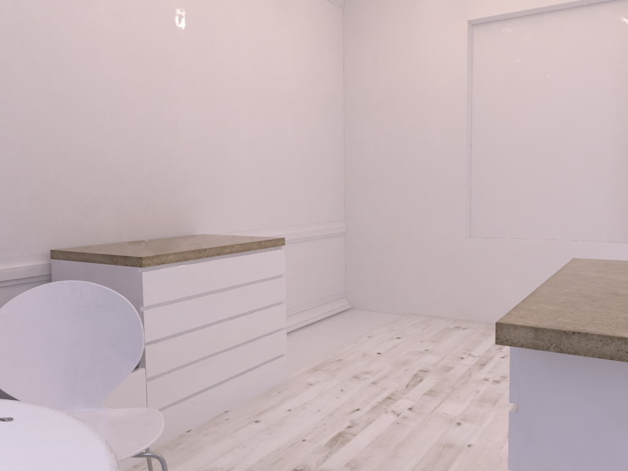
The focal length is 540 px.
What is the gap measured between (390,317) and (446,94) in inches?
77.9

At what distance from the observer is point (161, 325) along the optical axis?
2.38 metres

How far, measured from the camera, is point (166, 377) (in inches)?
95.1

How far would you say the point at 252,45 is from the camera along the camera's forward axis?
12.9 ft

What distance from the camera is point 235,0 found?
3762 millimetres

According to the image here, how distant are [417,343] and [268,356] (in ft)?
4.39

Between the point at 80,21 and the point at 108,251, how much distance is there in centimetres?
121

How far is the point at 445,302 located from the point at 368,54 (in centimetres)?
232

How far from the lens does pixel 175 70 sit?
10.9 ft

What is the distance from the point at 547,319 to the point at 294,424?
69.1 inches

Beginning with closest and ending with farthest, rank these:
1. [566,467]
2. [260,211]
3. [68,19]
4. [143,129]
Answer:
[566,467], [68,19], [143,129], [260,211]

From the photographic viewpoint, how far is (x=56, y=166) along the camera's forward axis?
2.68 metres

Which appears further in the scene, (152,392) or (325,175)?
(325,175)

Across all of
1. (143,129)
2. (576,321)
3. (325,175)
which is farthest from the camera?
(325,175)

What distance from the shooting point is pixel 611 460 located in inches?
43.9

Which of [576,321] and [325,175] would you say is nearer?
[576,321]

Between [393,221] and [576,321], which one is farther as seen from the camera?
[393,221]

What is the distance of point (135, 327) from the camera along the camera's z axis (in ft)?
5.57

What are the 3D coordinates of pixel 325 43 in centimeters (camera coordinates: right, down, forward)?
(10, -169, 478)

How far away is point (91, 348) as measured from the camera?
1.69m

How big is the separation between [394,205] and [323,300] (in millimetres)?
1060

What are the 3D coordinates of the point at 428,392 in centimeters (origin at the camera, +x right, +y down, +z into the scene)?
(63, 86, 299)

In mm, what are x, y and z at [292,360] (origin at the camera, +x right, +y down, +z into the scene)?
(-146, 839, 3638)
